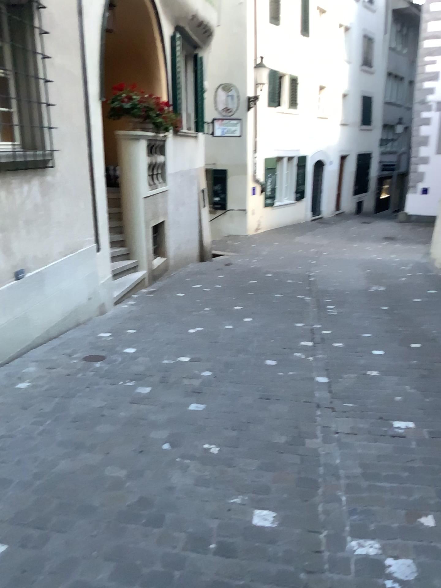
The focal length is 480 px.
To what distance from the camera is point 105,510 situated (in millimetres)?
2021

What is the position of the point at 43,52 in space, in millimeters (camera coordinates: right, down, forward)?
(-1534, -2047, 4227)

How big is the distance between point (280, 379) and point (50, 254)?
7.48 ft

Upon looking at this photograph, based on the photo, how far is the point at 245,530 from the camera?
76.3 inches

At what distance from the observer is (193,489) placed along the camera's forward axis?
221 centimetres

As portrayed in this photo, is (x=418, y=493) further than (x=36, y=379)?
No

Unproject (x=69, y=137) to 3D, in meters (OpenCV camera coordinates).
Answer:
(-1.48, -1.47, 4.77)

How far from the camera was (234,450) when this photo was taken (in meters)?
2.60

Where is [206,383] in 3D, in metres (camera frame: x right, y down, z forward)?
(-0.09, 0.71, 3.58)

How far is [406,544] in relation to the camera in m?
1.88

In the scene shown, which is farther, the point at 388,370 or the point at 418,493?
the point at 388,370

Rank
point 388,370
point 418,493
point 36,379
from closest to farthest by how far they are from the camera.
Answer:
point 418,493 < point 36,379 < point 388,370

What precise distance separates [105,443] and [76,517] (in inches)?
24.9

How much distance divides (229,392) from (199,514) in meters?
1.42

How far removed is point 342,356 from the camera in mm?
4348

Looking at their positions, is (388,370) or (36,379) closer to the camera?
(36,379)

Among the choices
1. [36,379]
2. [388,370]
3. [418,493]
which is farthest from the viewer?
[388,370]

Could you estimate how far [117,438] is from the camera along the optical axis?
265cm

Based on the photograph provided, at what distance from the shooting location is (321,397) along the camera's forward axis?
11.2ft

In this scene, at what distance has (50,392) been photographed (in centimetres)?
325

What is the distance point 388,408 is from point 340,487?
3.51 feet

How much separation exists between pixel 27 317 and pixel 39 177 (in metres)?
1.18

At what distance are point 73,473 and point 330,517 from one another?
1188 millimetres
